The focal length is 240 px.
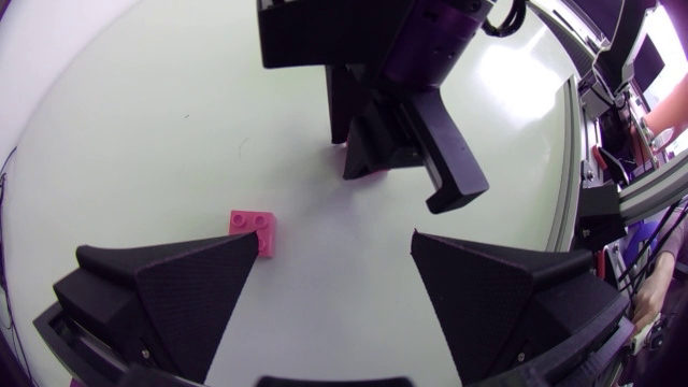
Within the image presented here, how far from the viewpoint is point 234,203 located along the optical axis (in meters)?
0.19

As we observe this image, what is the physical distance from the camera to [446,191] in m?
0.09

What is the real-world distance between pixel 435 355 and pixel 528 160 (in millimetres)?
239

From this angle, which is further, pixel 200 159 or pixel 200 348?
pixel 200 159

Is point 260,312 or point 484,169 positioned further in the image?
point 484,169

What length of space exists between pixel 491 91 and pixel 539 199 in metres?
0.15

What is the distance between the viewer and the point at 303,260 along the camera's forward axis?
17.5 cm

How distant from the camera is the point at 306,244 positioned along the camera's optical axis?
0.18 metres

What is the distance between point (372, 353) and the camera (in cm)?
15.0

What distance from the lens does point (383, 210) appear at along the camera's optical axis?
0.636ft

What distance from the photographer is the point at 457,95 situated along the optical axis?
9.88 inches

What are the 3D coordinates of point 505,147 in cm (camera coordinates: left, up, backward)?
(-20.0, 3.1, -22.9)

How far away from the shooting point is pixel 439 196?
0.297ft

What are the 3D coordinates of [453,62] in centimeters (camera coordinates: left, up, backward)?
(-5.7, 5.3, -9.6)

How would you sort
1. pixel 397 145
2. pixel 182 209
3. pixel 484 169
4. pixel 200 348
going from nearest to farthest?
pixel 200 348 < pixel 397 145 < pixel 182 209 < pixel 484 169

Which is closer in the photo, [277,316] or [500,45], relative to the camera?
[277,316]

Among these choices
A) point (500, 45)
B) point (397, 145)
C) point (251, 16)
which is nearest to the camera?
point (397, 145)

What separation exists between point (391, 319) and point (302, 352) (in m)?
0.07

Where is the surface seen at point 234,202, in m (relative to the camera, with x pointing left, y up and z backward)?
(0.079, -0.023, -0.187)

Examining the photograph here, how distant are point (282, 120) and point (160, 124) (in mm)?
137

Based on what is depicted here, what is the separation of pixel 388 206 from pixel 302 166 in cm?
7.9

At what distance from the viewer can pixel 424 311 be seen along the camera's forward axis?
0.538 ft

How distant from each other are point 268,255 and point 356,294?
0.07m
